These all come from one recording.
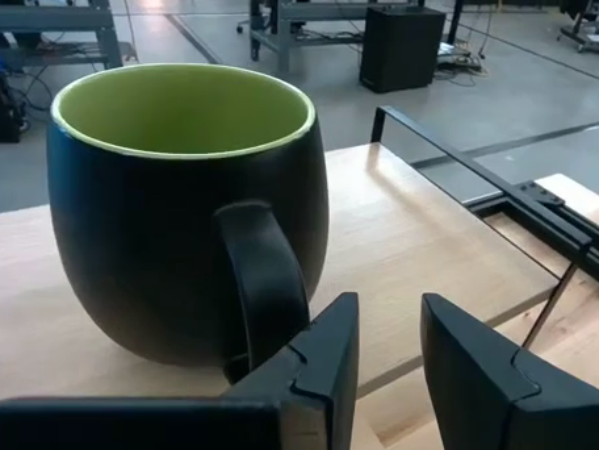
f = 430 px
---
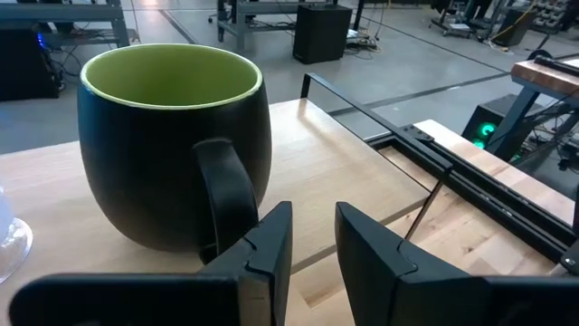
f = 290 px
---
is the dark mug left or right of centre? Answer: left
